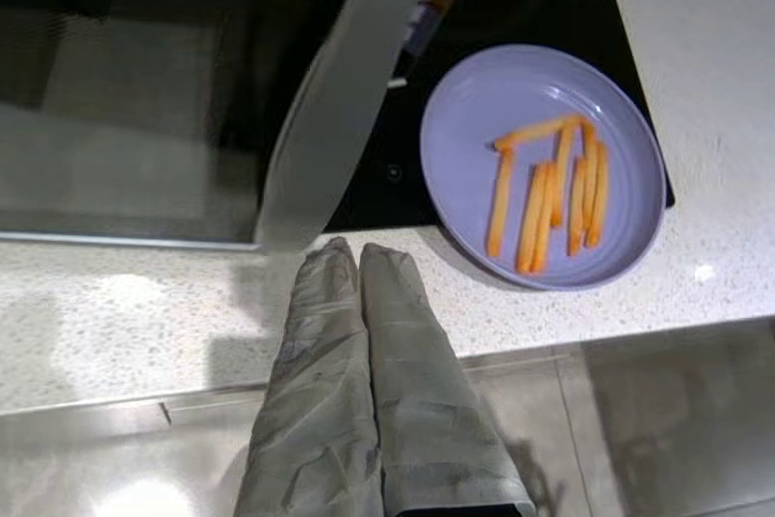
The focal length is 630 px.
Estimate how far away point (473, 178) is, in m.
0.467
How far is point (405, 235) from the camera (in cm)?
46.0
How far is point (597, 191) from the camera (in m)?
0.478
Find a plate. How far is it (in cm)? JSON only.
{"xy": [519, 84], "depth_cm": 48.9}
